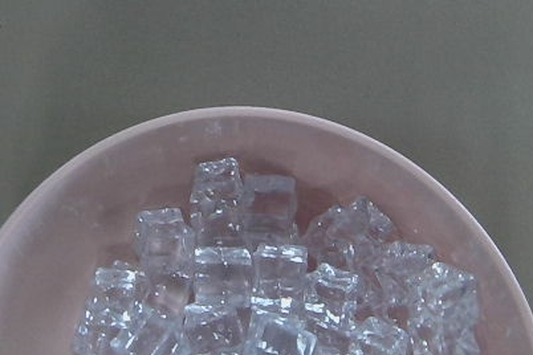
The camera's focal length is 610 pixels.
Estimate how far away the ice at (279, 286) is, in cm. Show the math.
Real size ≈ 2.7 cm
Endpoints: (278, 311), (281, 245)
Size in pixels = √((281 - 278)² + (311 - 245)²) = 66 px
Depth = focal length × real size / size in pixels = 610 × 2.7 / 66 = 25.0 cm
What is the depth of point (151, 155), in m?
0.232
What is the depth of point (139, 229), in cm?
27.5
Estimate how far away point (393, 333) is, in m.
0.240
